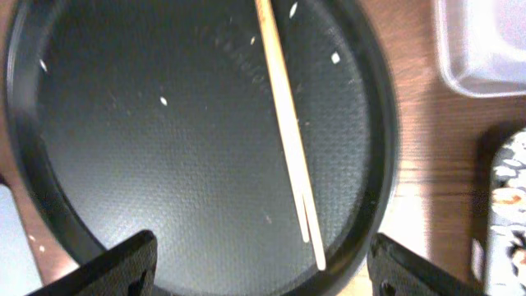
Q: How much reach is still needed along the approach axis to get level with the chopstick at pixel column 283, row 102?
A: 12.0 cm
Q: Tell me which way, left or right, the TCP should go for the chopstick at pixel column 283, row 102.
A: right
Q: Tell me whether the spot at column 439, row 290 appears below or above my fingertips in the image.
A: below
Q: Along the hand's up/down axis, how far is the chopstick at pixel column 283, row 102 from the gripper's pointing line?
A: up: 2.0 cm
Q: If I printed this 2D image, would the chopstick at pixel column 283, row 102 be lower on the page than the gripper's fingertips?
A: no
